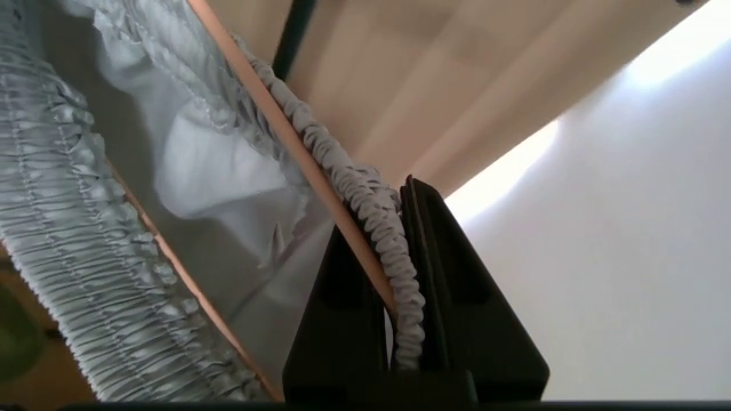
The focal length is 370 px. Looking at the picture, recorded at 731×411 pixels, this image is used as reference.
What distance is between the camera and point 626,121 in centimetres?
79.3

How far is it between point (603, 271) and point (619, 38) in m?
0.496

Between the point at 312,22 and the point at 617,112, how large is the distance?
674 mm

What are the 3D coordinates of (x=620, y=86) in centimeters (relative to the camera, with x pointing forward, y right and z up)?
(79.6, 55.6, 26.3)

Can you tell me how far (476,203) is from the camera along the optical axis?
112.4 cm

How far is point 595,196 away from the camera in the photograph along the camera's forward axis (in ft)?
2.793

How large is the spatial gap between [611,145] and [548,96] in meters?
0.175

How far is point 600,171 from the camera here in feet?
2.763

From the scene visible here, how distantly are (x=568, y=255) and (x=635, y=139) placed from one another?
0.977 ft

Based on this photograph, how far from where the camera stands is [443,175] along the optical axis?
1.199 metres

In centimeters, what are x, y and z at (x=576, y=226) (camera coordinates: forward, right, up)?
(88.7, 50.9, -4.6)

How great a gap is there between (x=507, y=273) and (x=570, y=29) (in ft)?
2.030

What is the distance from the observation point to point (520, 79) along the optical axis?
81.9cm

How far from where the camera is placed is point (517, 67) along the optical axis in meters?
0.793

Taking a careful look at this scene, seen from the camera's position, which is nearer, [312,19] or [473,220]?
[312,19]

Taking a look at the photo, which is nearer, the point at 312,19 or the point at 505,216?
the point at 312,19

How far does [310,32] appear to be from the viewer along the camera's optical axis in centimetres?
66.3

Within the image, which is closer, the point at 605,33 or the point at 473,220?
the point at 605,33

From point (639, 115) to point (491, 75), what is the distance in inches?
12.47

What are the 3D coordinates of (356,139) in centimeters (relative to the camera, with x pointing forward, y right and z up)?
(99.6, -1.9, 18.1)

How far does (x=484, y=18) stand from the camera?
691 mm
